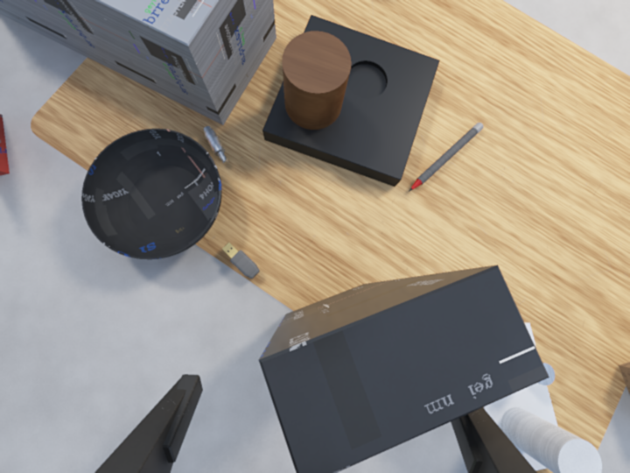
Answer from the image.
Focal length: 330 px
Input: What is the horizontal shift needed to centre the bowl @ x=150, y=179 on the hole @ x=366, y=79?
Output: About 8.3 inches
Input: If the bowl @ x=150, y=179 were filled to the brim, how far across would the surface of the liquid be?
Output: About 4.1 inches
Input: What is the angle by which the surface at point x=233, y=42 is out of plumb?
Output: About 0°
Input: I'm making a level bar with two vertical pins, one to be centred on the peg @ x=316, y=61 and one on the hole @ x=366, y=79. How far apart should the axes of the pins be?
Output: About 2.2 inches
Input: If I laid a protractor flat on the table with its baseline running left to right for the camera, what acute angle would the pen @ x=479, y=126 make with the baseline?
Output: About 42°
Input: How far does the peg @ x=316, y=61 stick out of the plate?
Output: About 2.1 inches
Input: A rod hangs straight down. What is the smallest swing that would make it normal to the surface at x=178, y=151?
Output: About 47°
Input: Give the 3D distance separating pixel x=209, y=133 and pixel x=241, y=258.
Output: About 4.6 inches
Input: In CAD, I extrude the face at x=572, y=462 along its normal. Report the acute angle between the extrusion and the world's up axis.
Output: About 0°
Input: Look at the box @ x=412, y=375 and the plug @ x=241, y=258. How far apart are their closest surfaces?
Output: About 1.6 inches
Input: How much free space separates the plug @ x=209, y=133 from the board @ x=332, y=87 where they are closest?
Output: About 1.4 inches
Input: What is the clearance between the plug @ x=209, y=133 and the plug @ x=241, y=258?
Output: About 2.9 inches
